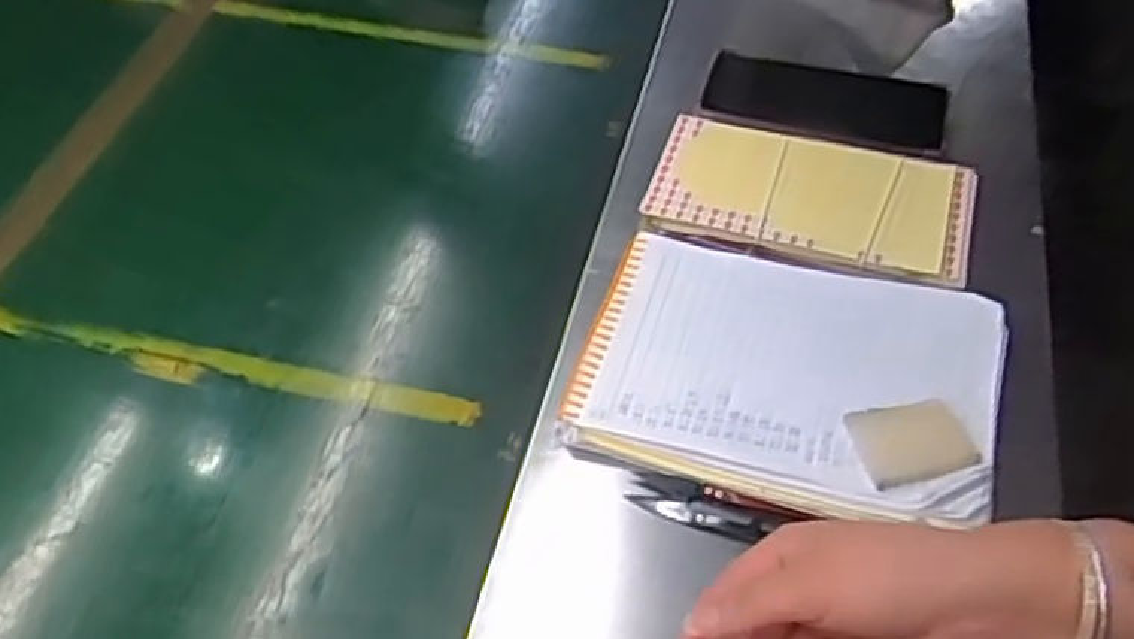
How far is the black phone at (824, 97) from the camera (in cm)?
75.0
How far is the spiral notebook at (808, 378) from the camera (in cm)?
59.1
